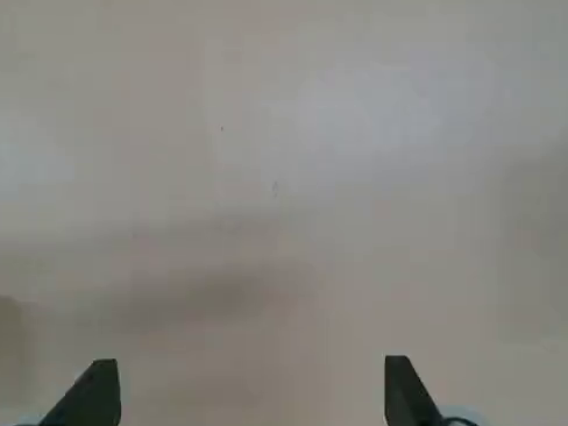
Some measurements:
is the surface at x=228, y=94 closer than 20 cm to the camera
(yes/no)
Answer: no
If I'm looking through this camera, how far away is the surface at x=563, y=267? [centimetres]
Answer: roughly 59.9 cm
Looking at this photo, what's the depth of the surface at x=116, y=75? [centimetres]
Answer: roughly 58.3 cm
What is the depth value of the surface at x=329, y=151? [centimetres]
Answer: roughly 58.9 cm
Less than 80 cm between the lens and the surface at x=1, y=274? (yes/no)
Answer: yes
what is distance of the surface at x=562, y=250 to the camera
[centimetres]
Answer: roughly 59.6 cm
What's the depth of the surface at x=72, y=193 in this frame? [centimetres]
Answer: roughly 60.2 cm
Distance between the surface at x=228, y=94 and the surface at x=562, y=250 please
[centimetres]
Answer: roughly 48.6 cm
